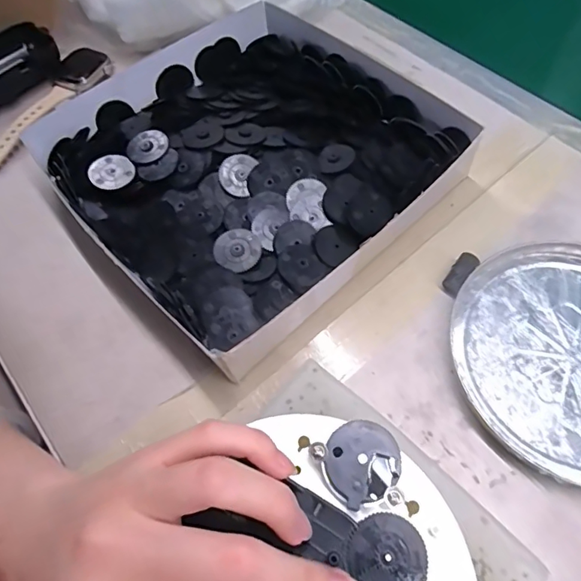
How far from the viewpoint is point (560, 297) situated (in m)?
0.255

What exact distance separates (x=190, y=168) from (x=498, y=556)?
0.817 feet

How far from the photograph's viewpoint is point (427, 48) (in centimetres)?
36.8

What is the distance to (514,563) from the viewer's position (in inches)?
6.98

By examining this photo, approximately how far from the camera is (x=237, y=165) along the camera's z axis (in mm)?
283

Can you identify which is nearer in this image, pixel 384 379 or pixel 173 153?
pixel 384 379

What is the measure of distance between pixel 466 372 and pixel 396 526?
0.101 meters

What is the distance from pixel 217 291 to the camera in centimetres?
24.6

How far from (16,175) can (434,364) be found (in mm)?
303

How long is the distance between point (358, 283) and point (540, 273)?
4.17 inches

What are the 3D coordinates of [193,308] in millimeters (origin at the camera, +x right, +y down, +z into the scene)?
(-51, 9, 247)

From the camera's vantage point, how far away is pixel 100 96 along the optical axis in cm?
32.6

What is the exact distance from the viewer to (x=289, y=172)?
28.0 cm

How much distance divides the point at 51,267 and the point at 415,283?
0.219m

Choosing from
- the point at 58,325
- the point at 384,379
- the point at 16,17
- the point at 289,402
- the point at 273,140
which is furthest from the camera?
the point at 16,17

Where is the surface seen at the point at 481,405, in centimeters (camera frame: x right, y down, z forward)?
(9.6, 5.8, 23.2)

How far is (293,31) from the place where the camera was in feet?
1.141

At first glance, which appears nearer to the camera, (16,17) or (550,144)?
(550,144)

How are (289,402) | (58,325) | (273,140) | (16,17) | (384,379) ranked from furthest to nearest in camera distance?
1. (16,17)
2. (273,140)
3. (58,325)
4. (384,379)
5. (289,402)

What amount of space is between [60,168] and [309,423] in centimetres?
22.7

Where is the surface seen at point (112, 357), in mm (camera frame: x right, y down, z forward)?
(-96, 36, 258)

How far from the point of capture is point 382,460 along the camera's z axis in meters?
0.180

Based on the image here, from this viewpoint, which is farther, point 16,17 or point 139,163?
point 16,17
